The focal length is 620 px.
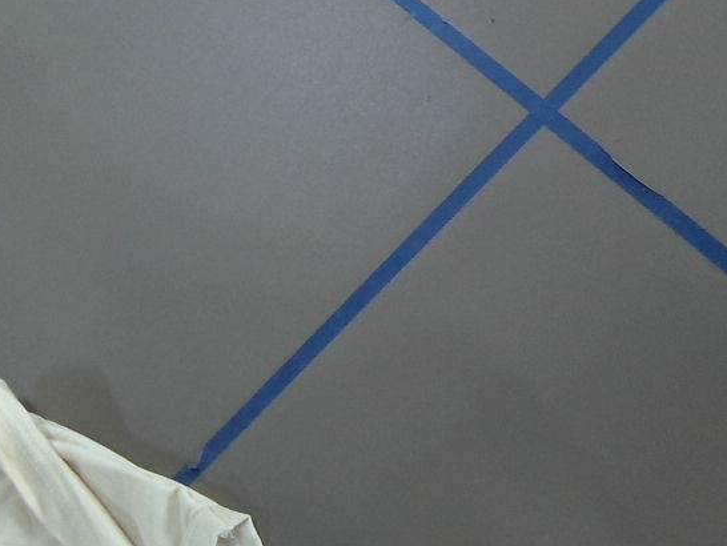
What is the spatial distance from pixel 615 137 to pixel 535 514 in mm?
190

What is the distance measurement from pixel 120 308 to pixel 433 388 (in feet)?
0.613

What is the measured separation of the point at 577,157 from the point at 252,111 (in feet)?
0.610

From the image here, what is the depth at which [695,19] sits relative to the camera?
31.1cm

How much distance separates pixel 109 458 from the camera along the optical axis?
334 mm

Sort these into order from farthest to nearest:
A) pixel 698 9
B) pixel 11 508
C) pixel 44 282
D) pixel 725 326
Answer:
1. pixel 44 282
2. pixel 11 508
3. pixel 698 9
4. pixel 725 326

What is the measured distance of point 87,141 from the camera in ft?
1.275

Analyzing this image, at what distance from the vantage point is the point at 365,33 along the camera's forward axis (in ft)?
1.164

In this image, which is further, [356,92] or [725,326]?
[356,92]

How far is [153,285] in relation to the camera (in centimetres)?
35.7

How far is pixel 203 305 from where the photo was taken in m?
0.347

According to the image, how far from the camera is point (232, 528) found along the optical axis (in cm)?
31.7

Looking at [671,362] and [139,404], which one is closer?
[671,362]

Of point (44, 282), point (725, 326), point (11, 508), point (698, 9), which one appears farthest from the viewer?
point (44, 282)

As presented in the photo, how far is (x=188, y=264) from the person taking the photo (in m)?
0.354

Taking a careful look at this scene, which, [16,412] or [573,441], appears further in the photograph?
[16,412]

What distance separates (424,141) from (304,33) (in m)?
0.102

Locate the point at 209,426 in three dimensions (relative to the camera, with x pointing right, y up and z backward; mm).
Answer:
(-83, -83, -334)

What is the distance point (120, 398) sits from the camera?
13.77 inches

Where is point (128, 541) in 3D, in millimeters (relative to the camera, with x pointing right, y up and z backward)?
(-125, -142, -328)

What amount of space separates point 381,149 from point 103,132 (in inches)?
7.10

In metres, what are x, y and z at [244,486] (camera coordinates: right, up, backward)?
(-0.063, -0.112, -0.325)

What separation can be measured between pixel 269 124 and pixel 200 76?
2.31 inches
